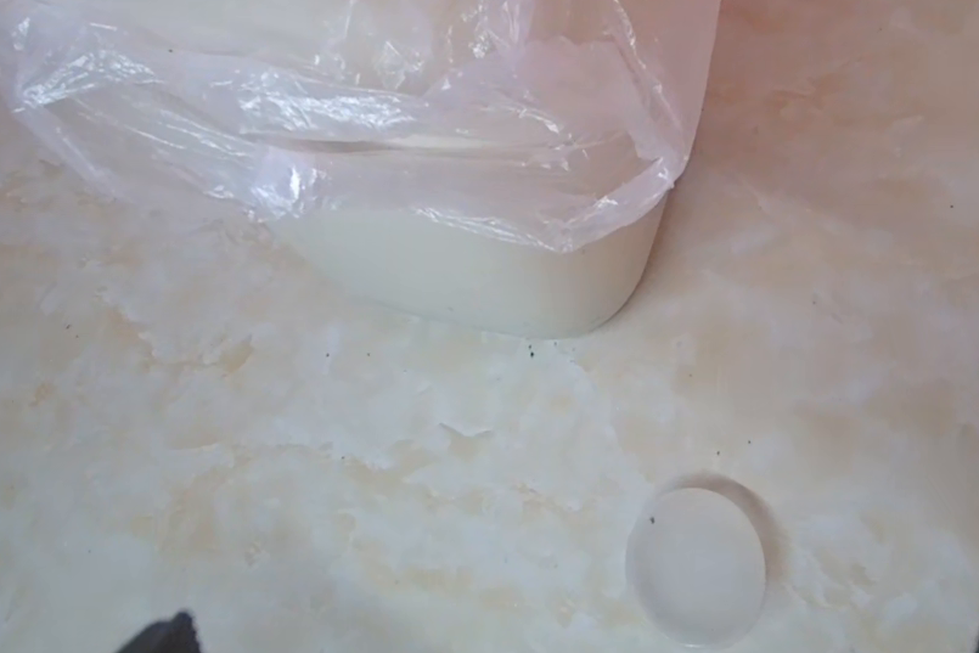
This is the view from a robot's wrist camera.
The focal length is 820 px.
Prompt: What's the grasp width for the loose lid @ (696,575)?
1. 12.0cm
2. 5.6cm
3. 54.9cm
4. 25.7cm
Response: 2.

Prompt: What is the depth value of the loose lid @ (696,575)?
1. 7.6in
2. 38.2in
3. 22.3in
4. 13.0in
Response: 4.

